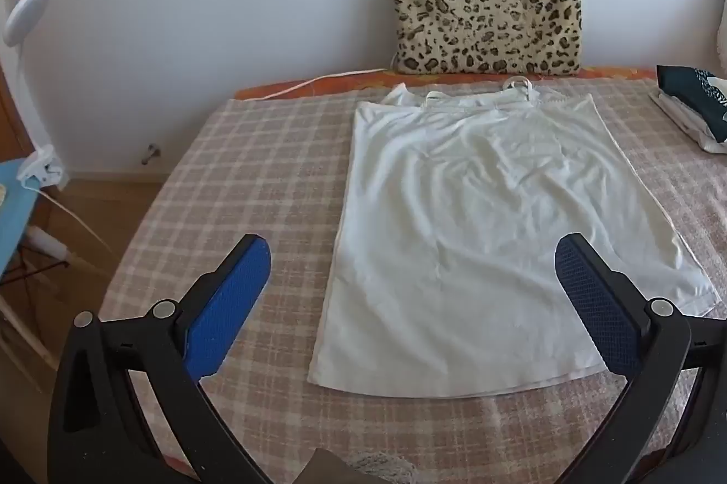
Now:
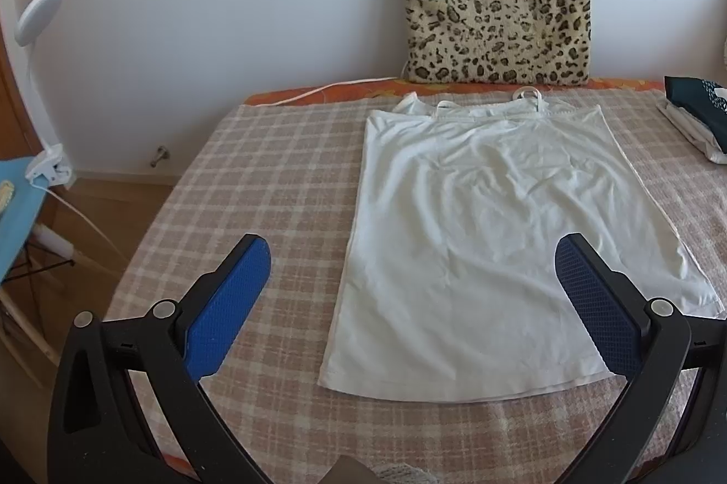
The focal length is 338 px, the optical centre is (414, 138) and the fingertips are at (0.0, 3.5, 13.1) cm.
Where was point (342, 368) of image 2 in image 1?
[332, 364]
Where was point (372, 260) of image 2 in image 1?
[361, 254]
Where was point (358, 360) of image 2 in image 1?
[348, 355]
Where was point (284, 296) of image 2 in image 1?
[274, 291]
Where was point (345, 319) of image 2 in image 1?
[335, 314]
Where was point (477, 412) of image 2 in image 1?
[470, 408]
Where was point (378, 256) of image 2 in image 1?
[367, 249]
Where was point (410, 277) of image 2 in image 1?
[400, 270]
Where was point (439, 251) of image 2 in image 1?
[429, 243]
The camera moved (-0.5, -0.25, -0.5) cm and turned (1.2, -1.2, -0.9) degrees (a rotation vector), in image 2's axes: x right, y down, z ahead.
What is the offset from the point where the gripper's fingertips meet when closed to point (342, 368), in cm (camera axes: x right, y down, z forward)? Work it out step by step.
In image 1: (332, 364)
Lens distortion: too large to triangulate
Depth ≈ 21.0 cm
Right of the camera ≈ -5.5 cm
Down from the camera ≈ 17.5 cm
Offset = (right, down, depth) − fingertips = (-5.5, 17.5, 21.0) − (0.0, 3.5, 13.1) = (-5.5, 14.0, 7.9) cm
Is that point where the fingertips would close? no
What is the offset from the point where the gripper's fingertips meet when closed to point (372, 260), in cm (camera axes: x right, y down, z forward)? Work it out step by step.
In image 1: (361, 254)
Lens distortion: small
Without the rotation = (361, 254) rotated by (-1.2, 1.2, 0.9) degrees = (366, 261)
Shift in x = 366 − 372 = -6 px, too small to triangulate
Depth ≈ 29.7 cm
Right of the camera ≈ -3.9 cm
Down from the camera ≈ 11.4 cm
Offset = (right, down, depth) − fingertips = (-3.9, 11.4, 29.7) − (0.0, 3.5, 13.1) = (-3.9, 7.9, 16.6) cm
Is that point where the fingertips would close? no
